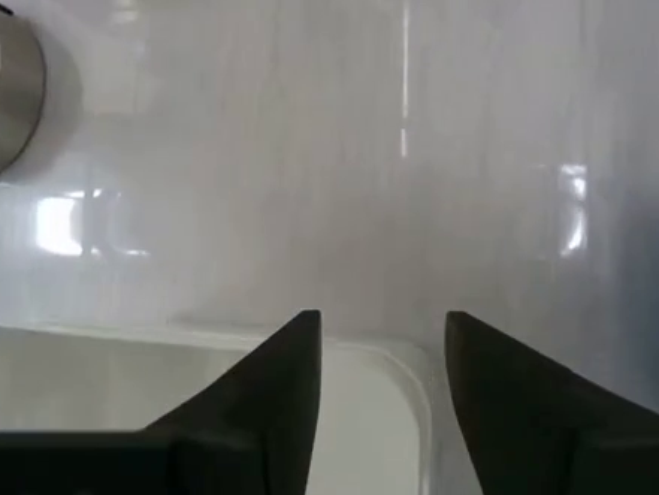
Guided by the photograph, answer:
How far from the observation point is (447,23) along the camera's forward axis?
249 mm

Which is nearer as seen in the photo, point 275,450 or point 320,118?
point 275,450

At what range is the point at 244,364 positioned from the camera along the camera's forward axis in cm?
7.6

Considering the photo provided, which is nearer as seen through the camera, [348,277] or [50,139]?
[348,277]

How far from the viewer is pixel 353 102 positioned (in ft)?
0.86

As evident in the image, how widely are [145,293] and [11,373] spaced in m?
0.12

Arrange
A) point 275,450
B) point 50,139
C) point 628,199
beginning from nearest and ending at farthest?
1. point 275,450
2. point 628,199
3. point 50,139

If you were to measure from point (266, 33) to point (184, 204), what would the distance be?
4.41 inches

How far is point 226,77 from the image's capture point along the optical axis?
291 mm

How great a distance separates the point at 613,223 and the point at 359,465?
0.567 feet

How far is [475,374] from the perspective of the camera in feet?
0.28

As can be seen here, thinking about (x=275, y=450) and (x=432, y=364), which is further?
(x=432, y=364)

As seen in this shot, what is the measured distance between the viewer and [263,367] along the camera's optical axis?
0.08 m

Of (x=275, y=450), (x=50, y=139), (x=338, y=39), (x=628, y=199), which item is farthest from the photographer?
(x=50, y=139)

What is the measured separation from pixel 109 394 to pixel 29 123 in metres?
0.19

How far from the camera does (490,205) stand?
237 mm

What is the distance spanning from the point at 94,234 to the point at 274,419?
0.30 m

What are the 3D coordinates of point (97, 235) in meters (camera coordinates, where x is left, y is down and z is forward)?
(0.150, -0.008, 0.317)

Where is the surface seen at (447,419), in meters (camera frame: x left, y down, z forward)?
(-0.059, 0.086, 0.239)

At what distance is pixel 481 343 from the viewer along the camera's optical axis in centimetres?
8.6

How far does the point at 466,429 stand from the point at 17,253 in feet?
1.15

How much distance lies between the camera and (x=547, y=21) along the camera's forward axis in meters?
0.23

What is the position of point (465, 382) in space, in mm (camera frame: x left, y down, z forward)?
(-26, 25, 90)
